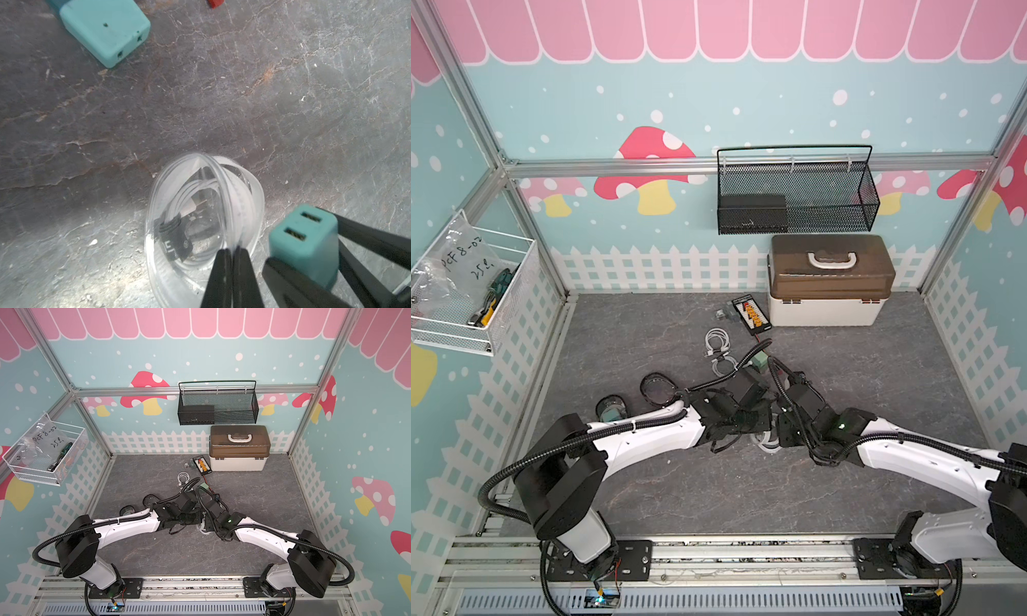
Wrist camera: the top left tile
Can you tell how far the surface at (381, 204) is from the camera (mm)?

291 mm

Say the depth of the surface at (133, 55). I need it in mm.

162 mm

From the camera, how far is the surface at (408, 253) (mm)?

91 mm

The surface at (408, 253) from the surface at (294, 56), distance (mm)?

202 mm

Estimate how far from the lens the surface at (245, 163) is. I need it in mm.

199 mm

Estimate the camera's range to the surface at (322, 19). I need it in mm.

239 mm

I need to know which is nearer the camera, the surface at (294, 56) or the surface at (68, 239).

The surface at (68, 239)

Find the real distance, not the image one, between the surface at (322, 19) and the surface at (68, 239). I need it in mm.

338 mm

